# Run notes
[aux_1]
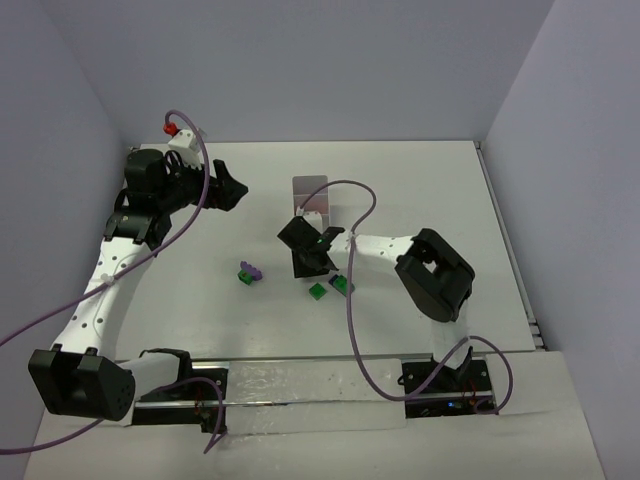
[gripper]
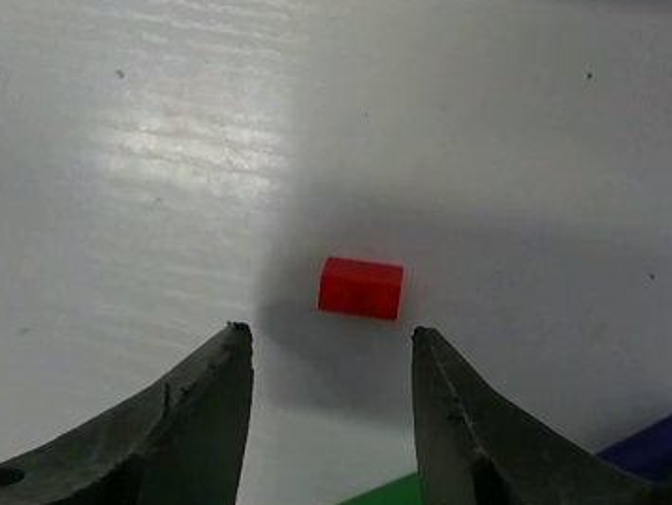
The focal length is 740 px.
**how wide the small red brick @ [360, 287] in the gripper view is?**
Measured across, the small red brick @ [360, 287] in the gripper view comes to 1.1 cm.

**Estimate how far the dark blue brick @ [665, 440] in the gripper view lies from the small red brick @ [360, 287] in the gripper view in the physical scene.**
Measured point to point, the small red brick @ [360, 287] in the gripper view and the dark blue brick @ [665, 440] in the gripper view are 7.2 cm apart.

